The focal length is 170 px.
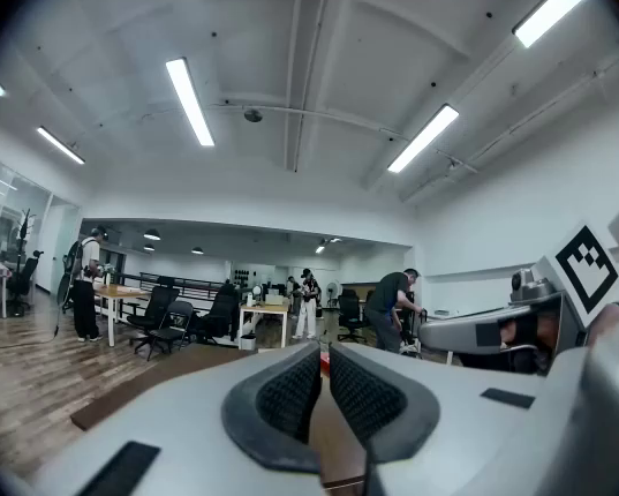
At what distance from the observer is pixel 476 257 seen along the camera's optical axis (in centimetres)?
194.0

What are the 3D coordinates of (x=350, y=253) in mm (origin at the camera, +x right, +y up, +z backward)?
(1245, -150, -5113)

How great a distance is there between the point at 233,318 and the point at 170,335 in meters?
1.071

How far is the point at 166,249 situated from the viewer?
431.3 centimetres

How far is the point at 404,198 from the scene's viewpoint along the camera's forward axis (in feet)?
11.048

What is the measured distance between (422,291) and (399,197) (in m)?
2.034

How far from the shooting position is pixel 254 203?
298.5 centimetres

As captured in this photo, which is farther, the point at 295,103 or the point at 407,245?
the point at 407,245

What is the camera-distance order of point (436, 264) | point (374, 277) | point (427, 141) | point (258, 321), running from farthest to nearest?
point (374, 277), point (258, 321), point (436, 264), point (427, 141)

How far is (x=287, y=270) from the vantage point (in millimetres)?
4947

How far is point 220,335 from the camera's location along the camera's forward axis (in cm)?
209.5

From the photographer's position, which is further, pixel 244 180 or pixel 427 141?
pixel 244 180

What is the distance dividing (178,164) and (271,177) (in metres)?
1.986

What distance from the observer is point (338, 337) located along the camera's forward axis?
11.096 ft

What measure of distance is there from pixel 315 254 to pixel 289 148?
2.962 meters

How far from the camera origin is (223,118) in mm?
2233

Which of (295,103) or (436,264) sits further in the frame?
(436,264)

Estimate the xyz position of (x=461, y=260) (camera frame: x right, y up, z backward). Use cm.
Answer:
(242.6, -16.1, -220.4)

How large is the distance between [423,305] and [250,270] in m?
4.339

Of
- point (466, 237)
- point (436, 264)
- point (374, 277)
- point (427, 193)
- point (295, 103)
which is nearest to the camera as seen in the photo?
point (295, 103)

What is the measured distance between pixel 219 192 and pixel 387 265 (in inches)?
164.52

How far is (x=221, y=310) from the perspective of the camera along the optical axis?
91.98 inches

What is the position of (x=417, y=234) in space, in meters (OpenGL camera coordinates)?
(2.290, 0.308, -3.298)
